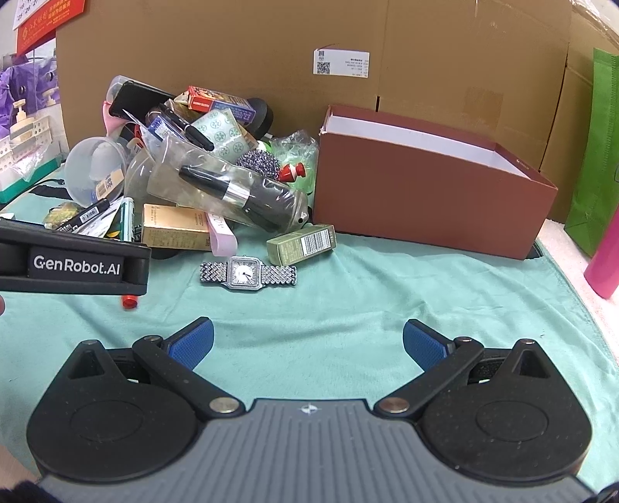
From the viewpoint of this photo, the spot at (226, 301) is 21.3cm away.
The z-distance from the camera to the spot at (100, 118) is 40.7cm.
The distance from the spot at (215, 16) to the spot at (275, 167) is 29.9cm.
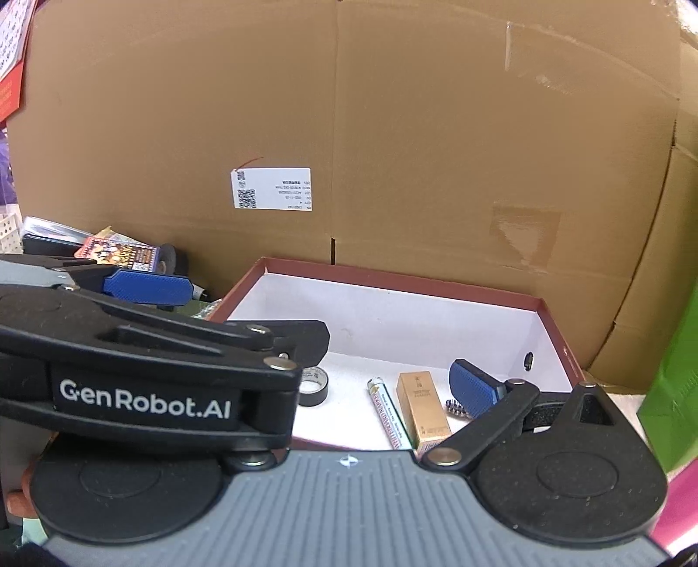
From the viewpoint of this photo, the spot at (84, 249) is 24.9cm away.
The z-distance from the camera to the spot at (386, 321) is 32.3cm.
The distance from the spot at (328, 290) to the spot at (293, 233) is 6.4cm.
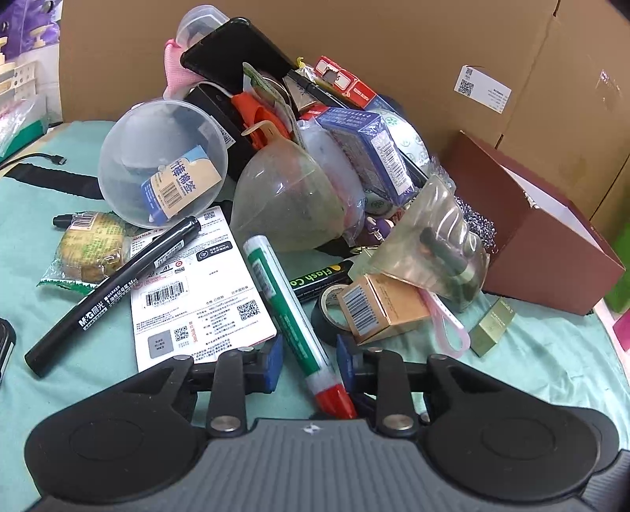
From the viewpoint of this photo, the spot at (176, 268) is 16.5cm away.
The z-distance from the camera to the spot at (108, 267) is 14.7cm.
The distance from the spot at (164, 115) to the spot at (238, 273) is 11.2cm.
